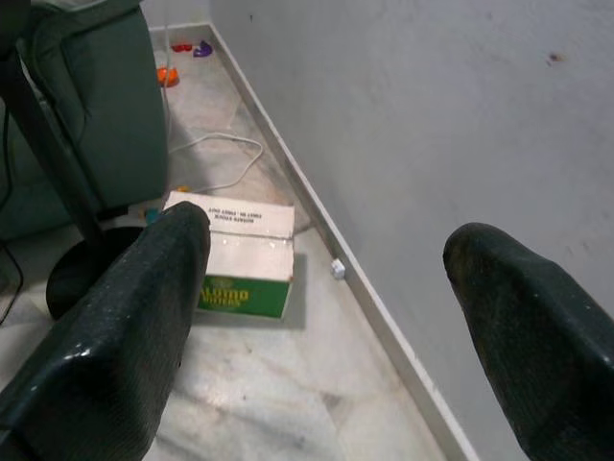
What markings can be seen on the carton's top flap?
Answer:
The top flap has a few lines of dark printed text that appear upside down.
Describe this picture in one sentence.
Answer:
Between two dark gripper fingers, a cardboard carton sits on the floor near a plain wall, with a dark green piece of furniture or bag, a white cable and a few small colourful objects further back.
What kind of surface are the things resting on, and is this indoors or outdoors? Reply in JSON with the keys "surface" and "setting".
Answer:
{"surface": "pale, marbled floor", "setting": "indoors"}
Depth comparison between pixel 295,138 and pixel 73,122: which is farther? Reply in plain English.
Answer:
Pixel 295,138, by depth.
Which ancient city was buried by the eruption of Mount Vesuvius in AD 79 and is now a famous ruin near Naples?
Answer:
The city was Pompeii.
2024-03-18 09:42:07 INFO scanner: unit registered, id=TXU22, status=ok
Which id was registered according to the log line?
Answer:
The id is TXU22.
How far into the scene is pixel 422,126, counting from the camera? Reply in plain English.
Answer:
About 55.3 cm from the camera.
